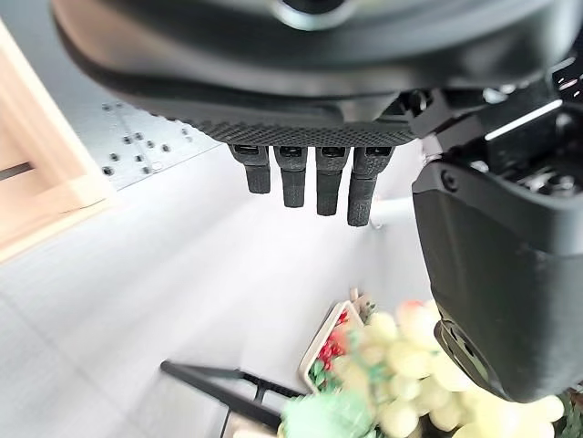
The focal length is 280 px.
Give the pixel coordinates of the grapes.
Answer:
(410, 366)

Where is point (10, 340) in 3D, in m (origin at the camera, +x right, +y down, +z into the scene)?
(-0.625, 0.235, 0.571)

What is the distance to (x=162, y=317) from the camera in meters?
0.828

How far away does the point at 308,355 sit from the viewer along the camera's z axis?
4.427ft

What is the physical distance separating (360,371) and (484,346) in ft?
0.570

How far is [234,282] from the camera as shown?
1033 millimetres

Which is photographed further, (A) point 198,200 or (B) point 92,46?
(A) point 198,200

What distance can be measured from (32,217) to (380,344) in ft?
1.195

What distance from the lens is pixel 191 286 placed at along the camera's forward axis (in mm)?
905

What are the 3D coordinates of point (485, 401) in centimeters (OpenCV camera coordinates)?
(11.5, 11.1, 18.1)

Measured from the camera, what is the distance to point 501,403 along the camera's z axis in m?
0.181

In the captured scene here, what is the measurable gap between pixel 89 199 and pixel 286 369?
117.2 centimetres

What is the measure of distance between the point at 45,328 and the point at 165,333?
28.4 centimetres

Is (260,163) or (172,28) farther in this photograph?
(260,163)

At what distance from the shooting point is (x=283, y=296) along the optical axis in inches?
48.85

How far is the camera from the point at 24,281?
0.597 m

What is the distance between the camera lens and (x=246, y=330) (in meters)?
1.064

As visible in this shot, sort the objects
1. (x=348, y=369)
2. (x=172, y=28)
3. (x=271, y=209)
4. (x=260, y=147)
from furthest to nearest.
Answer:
(x=271, y=209)
(x=348, y=369)
(x=260, y=147)
(x=172, y=28)
